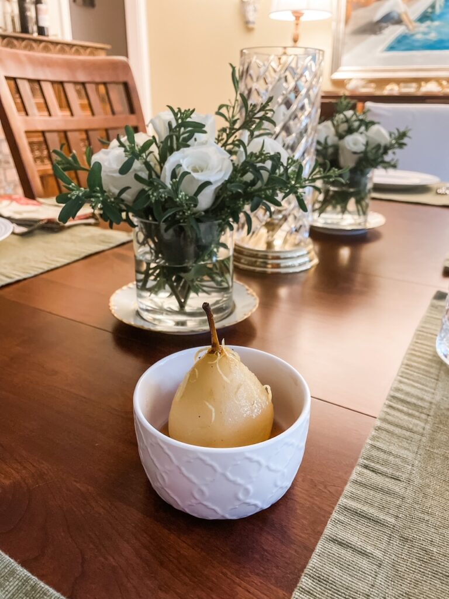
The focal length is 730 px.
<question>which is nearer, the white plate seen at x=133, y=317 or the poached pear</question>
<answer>The poached pear</answer>
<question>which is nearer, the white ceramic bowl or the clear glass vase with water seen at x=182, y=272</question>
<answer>The white ceramic bowl</answer>
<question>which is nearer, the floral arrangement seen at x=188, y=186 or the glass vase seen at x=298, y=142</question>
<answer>The floral arrangement</answer>
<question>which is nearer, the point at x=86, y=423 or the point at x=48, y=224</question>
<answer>The point at x=86, y=423</answer>
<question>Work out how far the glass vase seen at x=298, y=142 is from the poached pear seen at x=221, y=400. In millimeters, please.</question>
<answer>479 mm</answer>
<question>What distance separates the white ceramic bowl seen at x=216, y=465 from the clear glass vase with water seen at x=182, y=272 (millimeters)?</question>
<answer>260 mm</answer>
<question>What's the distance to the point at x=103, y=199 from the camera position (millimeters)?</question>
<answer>633 mm</answer>
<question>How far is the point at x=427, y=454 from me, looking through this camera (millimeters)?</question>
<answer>551 mm</answer>
